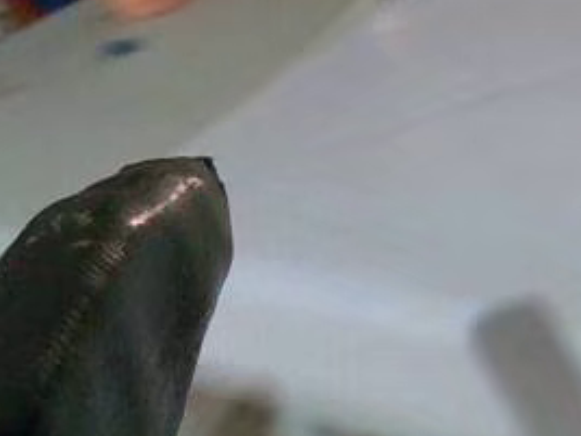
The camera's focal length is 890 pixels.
depth at pixel (482, 98) (cm) = 29.6
pixel (139, 300) distance from viewpoint (cm) = 8.1
dist pixel (408, 189) to pixel (172, 244) (cm) = 16.7
